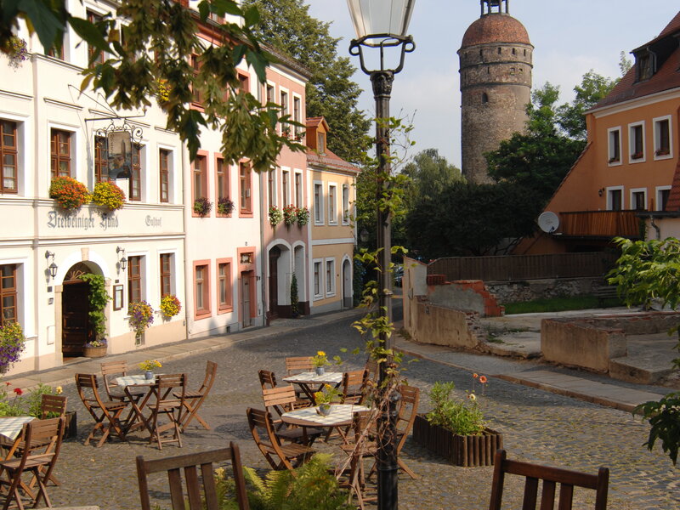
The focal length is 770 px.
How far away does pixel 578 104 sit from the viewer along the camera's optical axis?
5356cm

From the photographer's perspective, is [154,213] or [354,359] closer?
[354,359]

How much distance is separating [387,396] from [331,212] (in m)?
33.9

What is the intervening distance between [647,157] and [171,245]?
872 inches

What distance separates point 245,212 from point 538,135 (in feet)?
80.3

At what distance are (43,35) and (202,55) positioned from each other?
222cm

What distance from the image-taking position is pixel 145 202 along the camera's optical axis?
23.7 metres

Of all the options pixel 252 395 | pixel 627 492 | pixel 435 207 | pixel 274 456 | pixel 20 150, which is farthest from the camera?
pixel 435 207

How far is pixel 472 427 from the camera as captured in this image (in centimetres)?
936

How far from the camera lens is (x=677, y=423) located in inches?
182

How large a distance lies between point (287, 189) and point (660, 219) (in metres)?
15.7

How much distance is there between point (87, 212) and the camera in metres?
20.9

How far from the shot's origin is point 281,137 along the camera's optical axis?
4730mm

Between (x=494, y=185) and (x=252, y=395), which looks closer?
(x=252, y=395)

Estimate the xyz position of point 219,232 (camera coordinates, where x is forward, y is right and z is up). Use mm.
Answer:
(28250, -4384, 821)

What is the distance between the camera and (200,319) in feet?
87.9

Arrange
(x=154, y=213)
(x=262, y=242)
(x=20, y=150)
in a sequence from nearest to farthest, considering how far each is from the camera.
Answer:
(x=20, y=150) → (x=154, y=213) → (x=262, y=242)

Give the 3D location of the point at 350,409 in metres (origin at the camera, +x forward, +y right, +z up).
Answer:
(9.60, 0.13, -1.91)

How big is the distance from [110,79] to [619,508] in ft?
20.1

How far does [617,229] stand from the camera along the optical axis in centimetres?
3544

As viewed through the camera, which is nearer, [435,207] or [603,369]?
[603,369]

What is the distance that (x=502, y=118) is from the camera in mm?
56219

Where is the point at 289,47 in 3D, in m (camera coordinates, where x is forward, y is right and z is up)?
(49.69, -3.24, 13.32)
